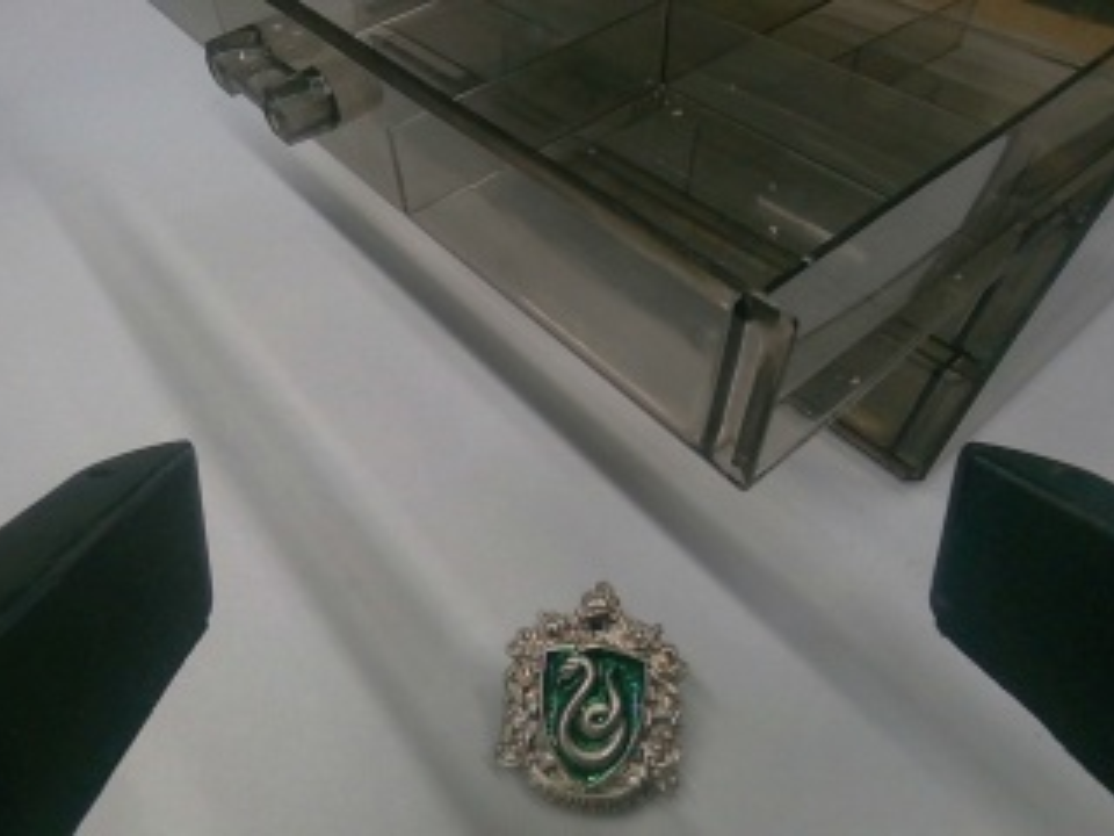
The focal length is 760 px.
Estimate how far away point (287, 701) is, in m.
0.148
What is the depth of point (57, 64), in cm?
34.3
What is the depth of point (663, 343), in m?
0.094
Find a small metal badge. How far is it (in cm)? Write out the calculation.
Position in the image: (593, 705)
Endpoints: (506, 690), (676, 701)
Apparent size = √((676 − 506)² + (701 − 690)²) = 170 px
Real size ≈ 3.1 cm
Depth = focal length × real size ÷ apparent size = 760 × 3.1 ÷ 170 = 13.9 cm
